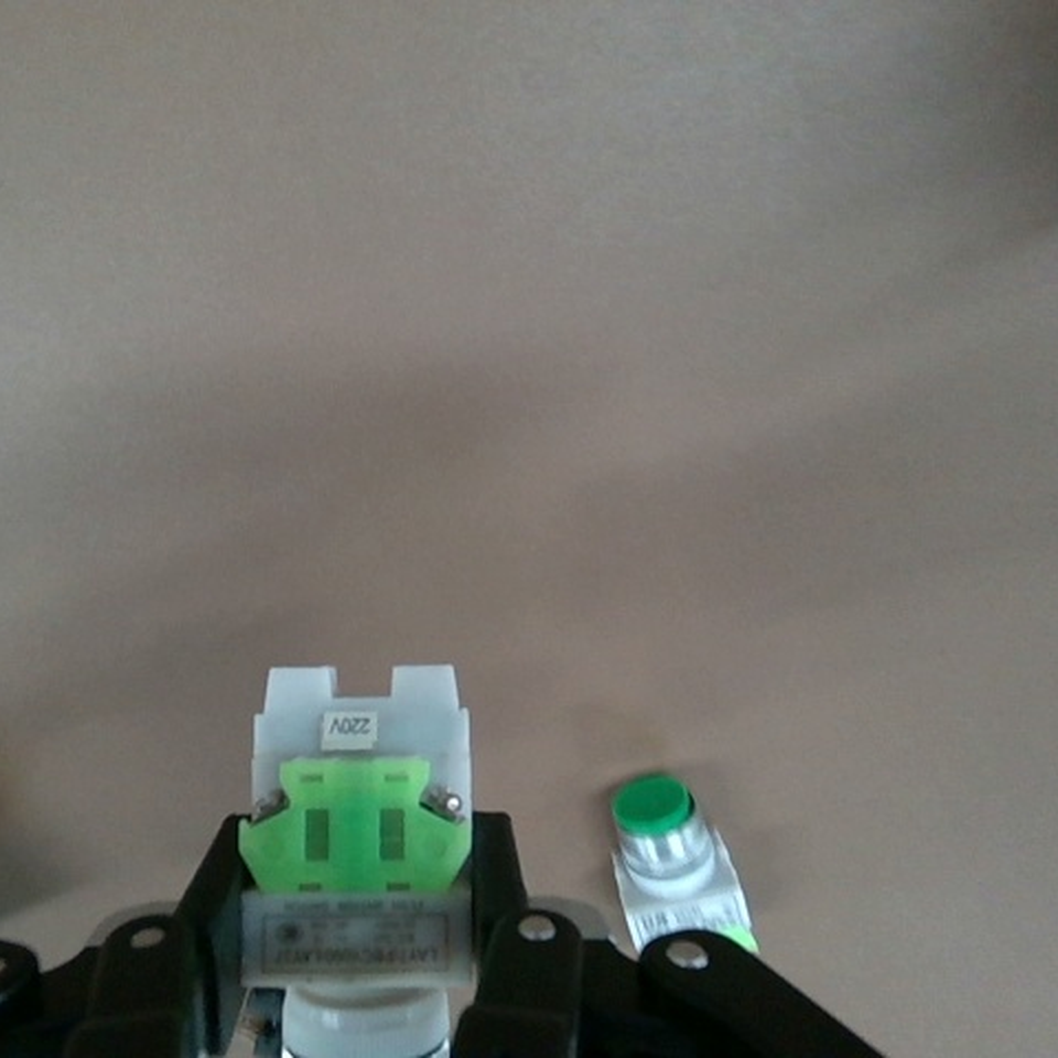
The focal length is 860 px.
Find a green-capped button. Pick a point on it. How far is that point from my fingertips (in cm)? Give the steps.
Where the fingertips would meet: at (367, 861), depth ≈ 16.4 cm
Green-capped button: at (651, 805), depth ≈ 26.6 cm
Forward = object depth − fingertip depth = 26.6 − 16.4 = 10.2 cm
Right of the fingertips ≈ 8.2 cm
Down from the fingertips ≈ 2.1 cm
Distance = √(forward² + right² + down²) = √(10.2² + 8.2² + 2.1²) = 13.3 cm
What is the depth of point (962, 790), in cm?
27.5
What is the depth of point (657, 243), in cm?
22.5
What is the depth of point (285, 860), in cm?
14.1
